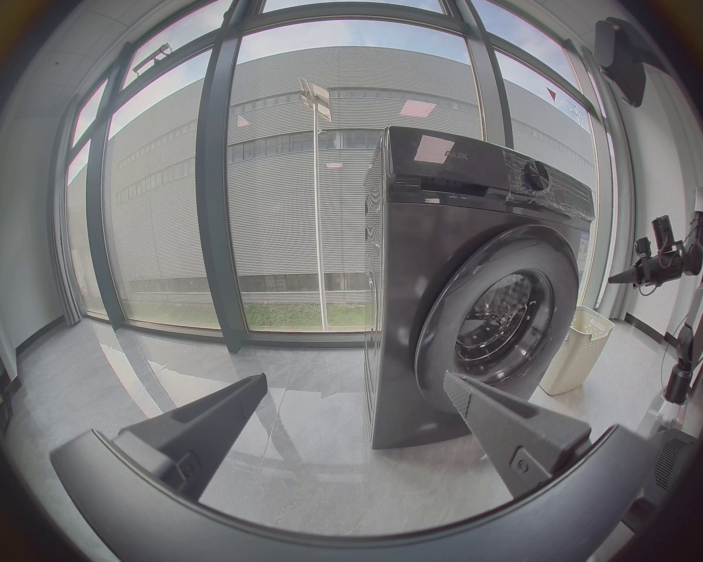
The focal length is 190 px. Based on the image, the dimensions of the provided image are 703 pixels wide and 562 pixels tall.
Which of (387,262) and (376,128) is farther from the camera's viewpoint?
(376,128)

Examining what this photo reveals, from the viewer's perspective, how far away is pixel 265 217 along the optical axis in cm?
88.7

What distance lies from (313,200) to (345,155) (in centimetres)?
26.3

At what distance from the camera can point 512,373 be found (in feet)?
1.286

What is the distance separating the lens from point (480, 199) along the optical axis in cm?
25.6

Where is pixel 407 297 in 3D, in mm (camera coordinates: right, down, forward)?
(96, 29, 311)

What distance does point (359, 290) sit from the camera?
39.48 inches

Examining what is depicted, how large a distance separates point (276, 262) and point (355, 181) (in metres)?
0.568

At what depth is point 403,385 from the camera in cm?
37.4

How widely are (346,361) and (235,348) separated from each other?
0.639m

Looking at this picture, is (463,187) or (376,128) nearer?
(463,187)

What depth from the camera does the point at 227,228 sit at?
2.878 ft

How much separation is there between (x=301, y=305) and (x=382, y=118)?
3.439 feet

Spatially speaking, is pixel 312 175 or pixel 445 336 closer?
pixel 445 336

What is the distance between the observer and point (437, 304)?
28.5cm

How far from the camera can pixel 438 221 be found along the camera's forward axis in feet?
0.888

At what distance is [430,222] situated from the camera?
271mm

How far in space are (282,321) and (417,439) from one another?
88.8 centimetres

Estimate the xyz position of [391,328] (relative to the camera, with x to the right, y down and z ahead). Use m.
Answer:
(0.074, 0.086, 0.330)

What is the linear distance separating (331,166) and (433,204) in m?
0.727

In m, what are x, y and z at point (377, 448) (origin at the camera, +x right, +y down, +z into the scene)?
(0.086, 0.532, 0.474)
